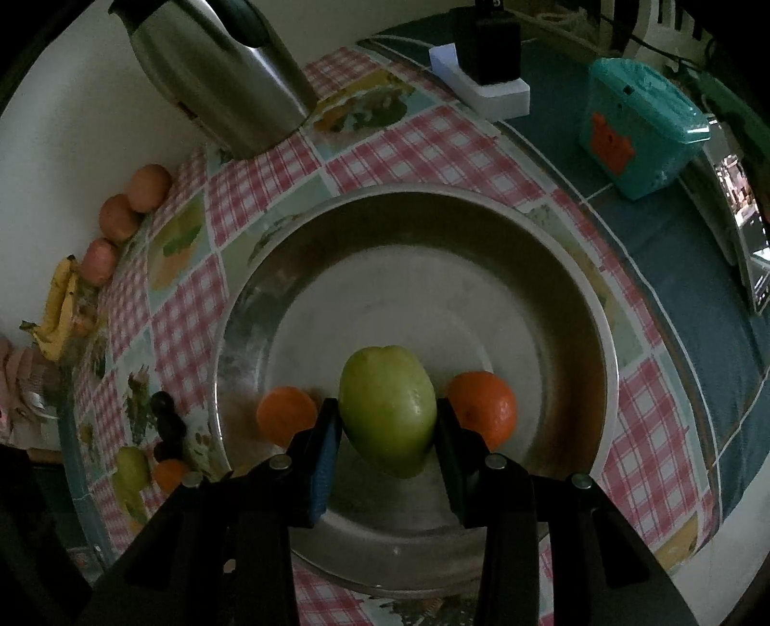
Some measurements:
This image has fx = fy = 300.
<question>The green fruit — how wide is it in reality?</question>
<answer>about 3.7 centimetres</answer>
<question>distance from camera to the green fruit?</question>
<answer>about 10.0 centimetres</answer>
